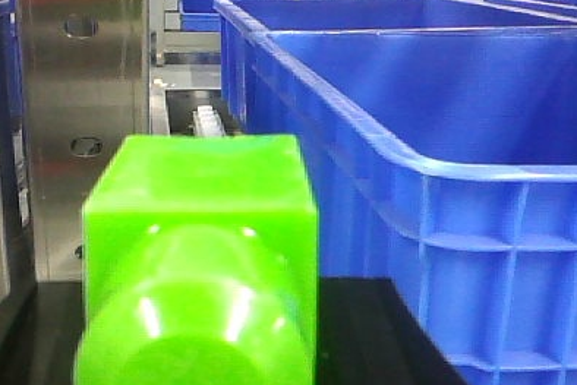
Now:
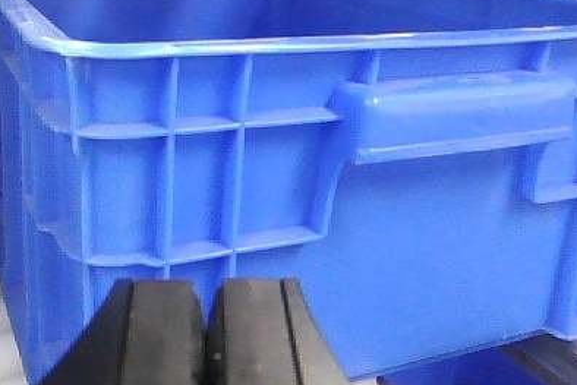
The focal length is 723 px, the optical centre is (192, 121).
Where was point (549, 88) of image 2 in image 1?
out of view
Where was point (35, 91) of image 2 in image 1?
[375, 192]
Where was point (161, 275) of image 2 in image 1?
[490, 380]
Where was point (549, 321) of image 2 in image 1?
out of view
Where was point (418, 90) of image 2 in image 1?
out of view
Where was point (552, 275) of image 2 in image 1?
out of view
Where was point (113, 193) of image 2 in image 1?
[449, 297]
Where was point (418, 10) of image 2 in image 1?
out of view
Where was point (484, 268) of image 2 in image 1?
out of view
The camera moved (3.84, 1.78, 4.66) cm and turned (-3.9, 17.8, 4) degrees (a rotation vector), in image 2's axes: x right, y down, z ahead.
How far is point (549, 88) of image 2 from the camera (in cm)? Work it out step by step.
Match in image 1: out of view, so can't triangulate
Estimated depth ~ 29.1 cm
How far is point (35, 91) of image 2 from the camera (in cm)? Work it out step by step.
Match in image 1: (375, 192)
Lens distortion: small
Without the rotation = (375, 192) rotated by (3.9, -17.8, -4) degrees = (149, 136)
Disparity in x = 149 - 35 = 114 px
Pixels from centre = 149 - 192 = -43 px
Depth = (focal length * move right - pixels from centre * move ahead) / disparity = (723 * 3.84 - (-43) * 4.66) / 114 = (2776.32 - (-200.38)) / 114 = 2976.7 / 114 = 26.1 cm
